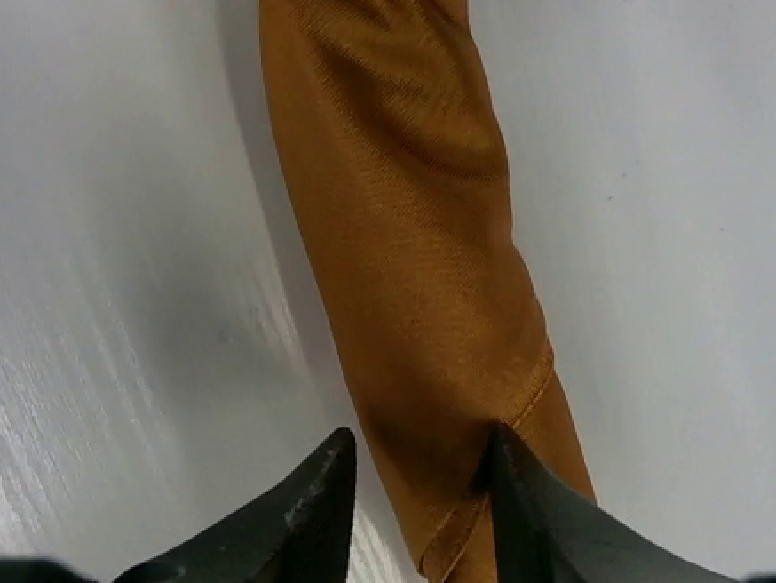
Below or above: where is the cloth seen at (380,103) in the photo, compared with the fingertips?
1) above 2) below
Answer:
1
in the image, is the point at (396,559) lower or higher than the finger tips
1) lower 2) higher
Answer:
1
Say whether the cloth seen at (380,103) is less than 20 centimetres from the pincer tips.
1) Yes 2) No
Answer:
1
